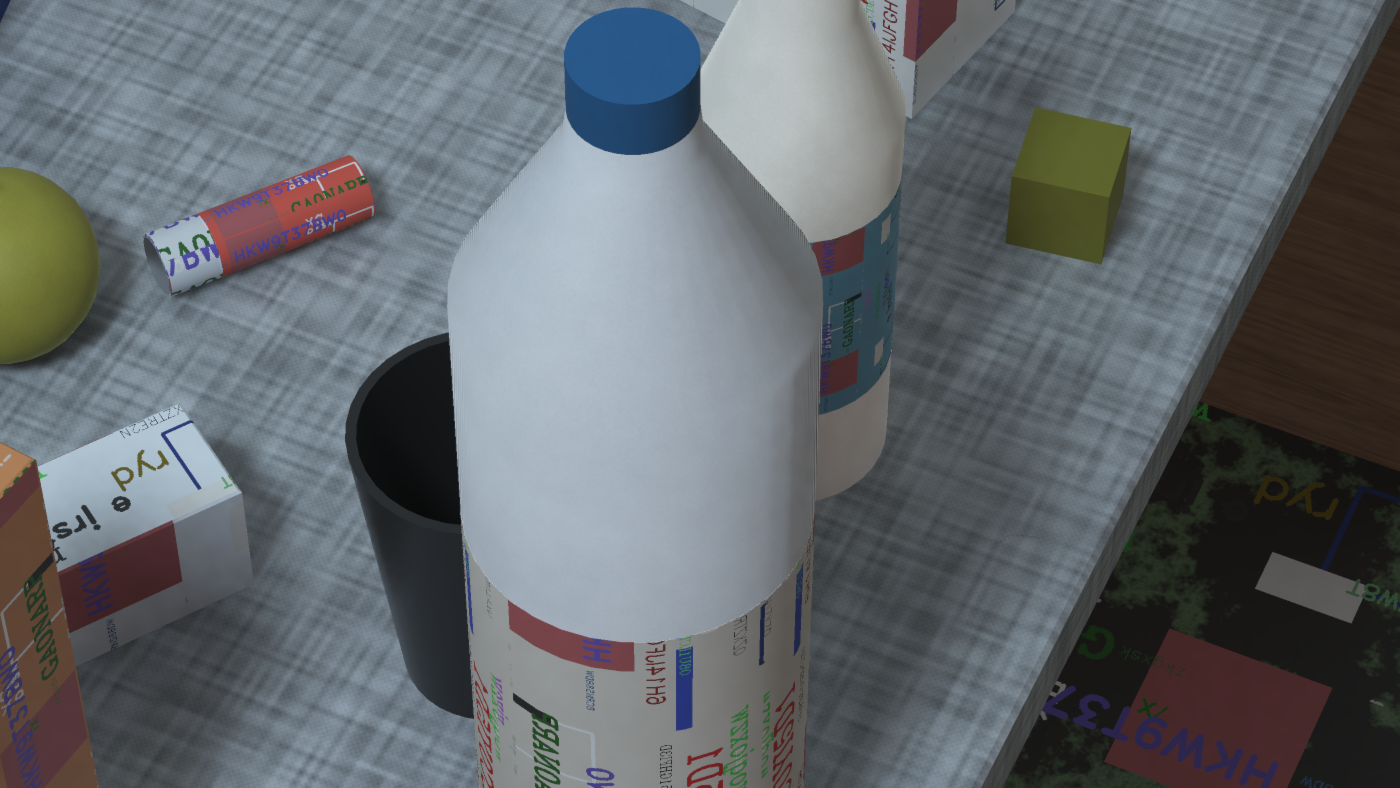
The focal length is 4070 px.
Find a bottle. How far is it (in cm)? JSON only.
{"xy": [637, 442], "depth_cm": 92.5}
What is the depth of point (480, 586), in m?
1.00
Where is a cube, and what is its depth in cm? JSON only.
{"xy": [1067, 185], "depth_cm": 125.1}
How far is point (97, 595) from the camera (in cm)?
115.2
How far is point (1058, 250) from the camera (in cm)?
127.2
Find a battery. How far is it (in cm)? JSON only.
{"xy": [259, 225], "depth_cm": 125.5}
